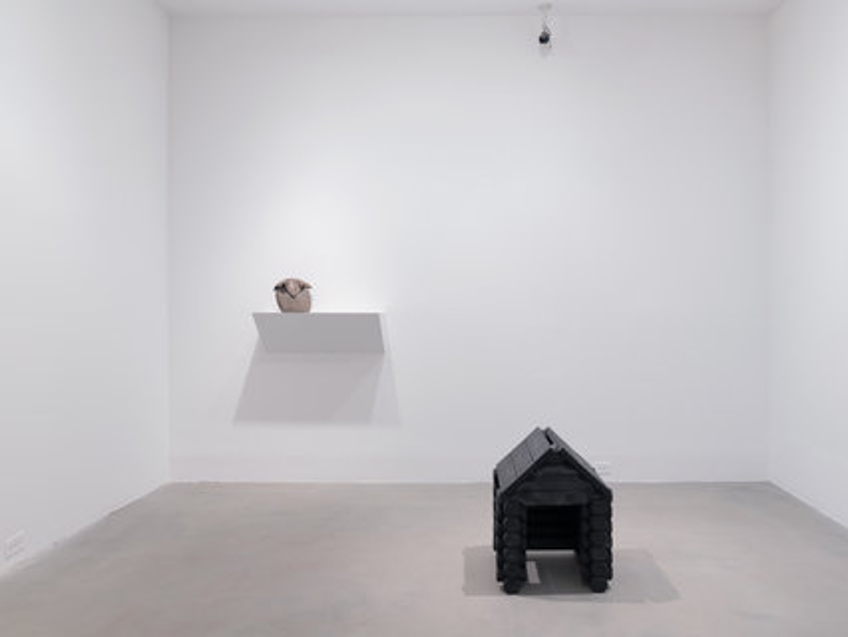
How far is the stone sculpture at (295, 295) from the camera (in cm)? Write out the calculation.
Edges: (274, 295), (311, 295)
True span: about 26.5 cm
Span in pixels = 311 - 274 = 37 px
Focal length: about 690 px
Distance from the camera = focal length * true span / span in pixels = 690 * 26.5 / 37 = 494.2 cm
